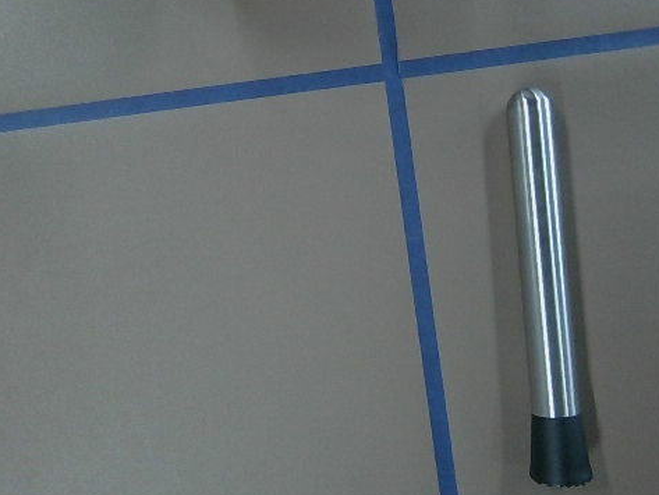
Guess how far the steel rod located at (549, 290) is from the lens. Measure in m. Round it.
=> Roughly 0.34 m.
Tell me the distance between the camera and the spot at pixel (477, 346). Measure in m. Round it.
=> Roughly 0.36 m.
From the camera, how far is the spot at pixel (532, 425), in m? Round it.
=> Roughly 0.35 m.
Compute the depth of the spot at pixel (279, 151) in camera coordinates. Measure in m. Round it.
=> Roughly 0.36 m.
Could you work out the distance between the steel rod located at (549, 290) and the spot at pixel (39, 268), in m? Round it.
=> Roughly 0.28 m.
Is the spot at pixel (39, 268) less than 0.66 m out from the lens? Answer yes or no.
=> Yes.
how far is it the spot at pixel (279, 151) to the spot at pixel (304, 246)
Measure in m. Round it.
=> Roughly 0.05 m.
